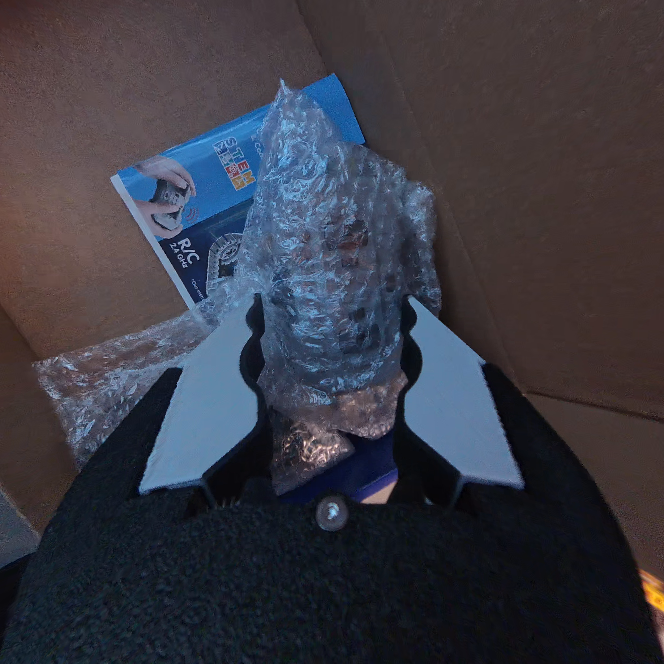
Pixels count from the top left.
Prompt: Of the two, the point at 174,438 and the point at 329,176, which is closest to the camera?
Response: That would be the point at 174,438.

Prompt: Is the point at 288,429 more in the foreground than the point at 525,467?
Response: No

Prompt: Which has the larger depth value, the point at 436,376 or the point at 202,76?
Response: the point at 202,76

Prompt: Checking: how far is the point at 312,295 from my camera right now? Roughly is fine.
Response: 0.13 m.

Prompt: I'm wondering how far the point at 202,76 is from the point at 312,295. Roughly is fine.
Response: About 0.14 m, straight-line.

Prompt: Next, the distance between the point at 329,176 and the point at 288,429. Roughly is fine.
Response: Around 0.12 m, point to point.

